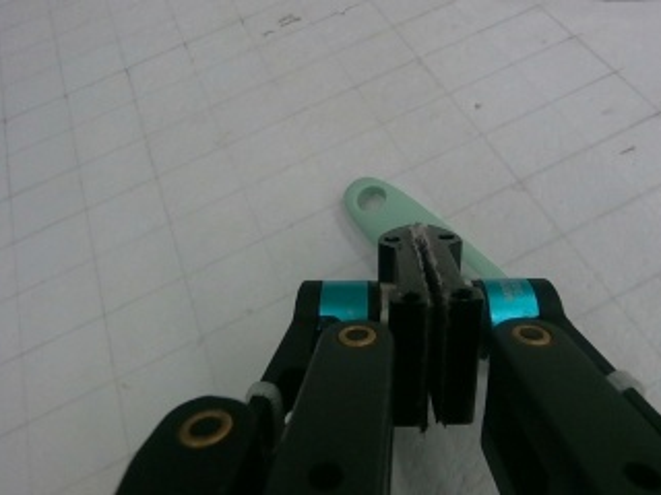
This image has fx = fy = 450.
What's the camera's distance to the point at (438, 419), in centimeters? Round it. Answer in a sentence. The z-distance from the camera to the point at (438, 419) is 8 cm.
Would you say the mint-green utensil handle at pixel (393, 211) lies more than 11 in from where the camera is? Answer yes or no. No
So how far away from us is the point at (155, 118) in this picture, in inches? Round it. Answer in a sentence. Seen from the camera, the point at (155, 118) lies at a depth of 6 in.
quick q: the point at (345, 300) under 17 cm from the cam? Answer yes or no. Yes
